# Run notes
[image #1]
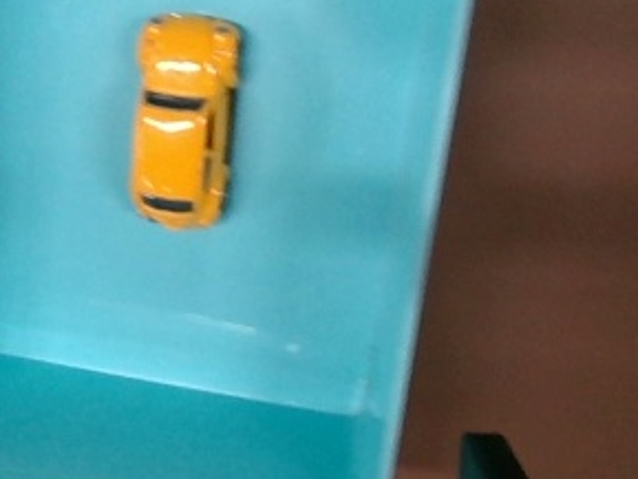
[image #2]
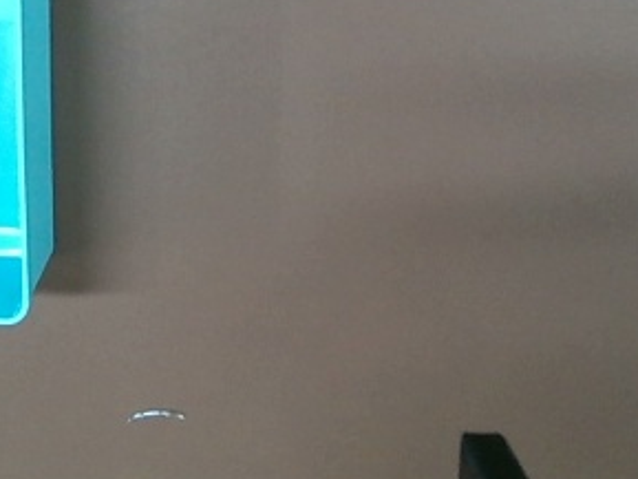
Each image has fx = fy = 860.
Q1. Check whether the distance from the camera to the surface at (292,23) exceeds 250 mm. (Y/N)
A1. Y.

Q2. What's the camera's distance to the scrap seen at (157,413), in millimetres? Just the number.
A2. 658

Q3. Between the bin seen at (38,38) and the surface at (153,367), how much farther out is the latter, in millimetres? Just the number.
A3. 114

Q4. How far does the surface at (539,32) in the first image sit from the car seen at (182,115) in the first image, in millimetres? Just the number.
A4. 170

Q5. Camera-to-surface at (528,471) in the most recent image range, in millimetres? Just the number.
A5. 688

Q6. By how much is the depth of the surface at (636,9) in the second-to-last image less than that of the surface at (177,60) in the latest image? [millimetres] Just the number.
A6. 192

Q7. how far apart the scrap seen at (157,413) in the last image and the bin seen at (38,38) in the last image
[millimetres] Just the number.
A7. 295

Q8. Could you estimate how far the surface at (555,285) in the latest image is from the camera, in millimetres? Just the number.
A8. 645

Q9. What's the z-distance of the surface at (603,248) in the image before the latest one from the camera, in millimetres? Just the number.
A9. 429

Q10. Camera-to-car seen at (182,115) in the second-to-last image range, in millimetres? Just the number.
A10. 388

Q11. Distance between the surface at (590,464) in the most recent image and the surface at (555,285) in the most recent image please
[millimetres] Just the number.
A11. 150

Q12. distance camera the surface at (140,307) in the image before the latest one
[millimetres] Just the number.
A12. 464

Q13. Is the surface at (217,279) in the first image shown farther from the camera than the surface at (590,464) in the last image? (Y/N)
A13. N.

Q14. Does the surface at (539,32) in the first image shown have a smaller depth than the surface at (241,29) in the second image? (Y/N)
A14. Y.

